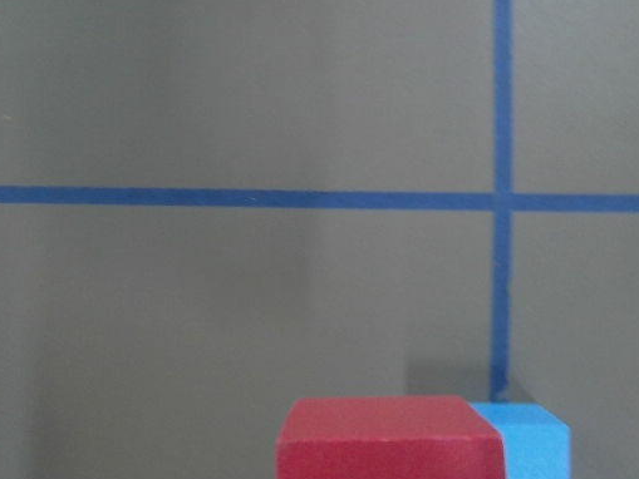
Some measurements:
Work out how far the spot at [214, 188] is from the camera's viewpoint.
Roughly 32.7 cm.
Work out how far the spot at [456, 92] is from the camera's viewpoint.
Roughly 31.8 cm.
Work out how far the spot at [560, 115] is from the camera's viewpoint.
Roughly 31.1 cm.
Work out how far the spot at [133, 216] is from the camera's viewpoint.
Roughly 33.0 cm.
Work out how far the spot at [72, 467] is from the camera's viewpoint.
Roughly 32.4 cm.
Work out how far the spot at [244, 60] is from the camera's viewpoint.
Roughly 33.0 cm.
